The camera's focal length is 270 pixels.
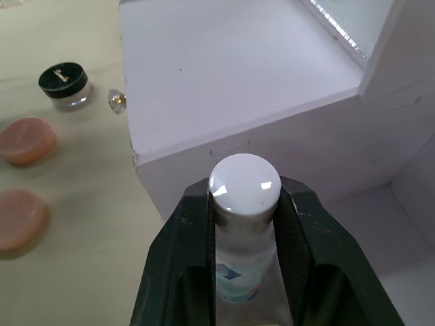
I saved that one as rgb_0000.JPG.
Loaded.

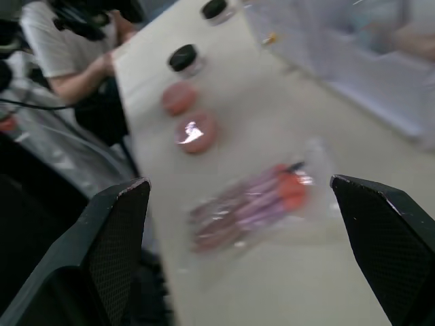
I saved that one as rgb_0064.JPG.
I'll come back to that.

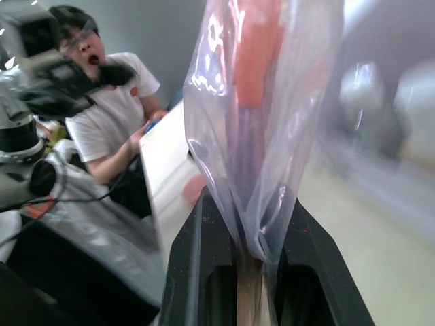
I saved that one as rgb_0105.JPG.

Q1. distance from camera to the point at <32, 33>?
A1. approx. 265 mm

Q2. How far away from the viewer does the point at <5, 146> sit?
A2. approx. 355 mm

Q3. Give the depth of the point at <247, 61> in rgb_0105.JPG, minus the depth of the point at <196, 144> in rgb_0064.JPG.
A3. -230 mm

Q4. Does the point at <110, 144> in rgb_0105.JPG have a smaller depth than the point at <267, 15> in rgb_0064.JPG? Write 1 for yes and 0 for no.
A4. 0

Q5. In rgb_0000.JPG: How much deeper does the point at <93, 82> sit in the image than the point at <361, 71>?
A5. approx. 210 mm

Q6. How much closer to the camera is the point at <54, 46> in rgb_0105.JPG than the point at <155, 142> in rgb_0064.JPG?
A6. 98 mm

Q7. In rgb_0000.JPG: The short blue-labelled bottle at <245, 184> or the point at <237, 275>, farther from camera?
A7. the point at <237, 275>

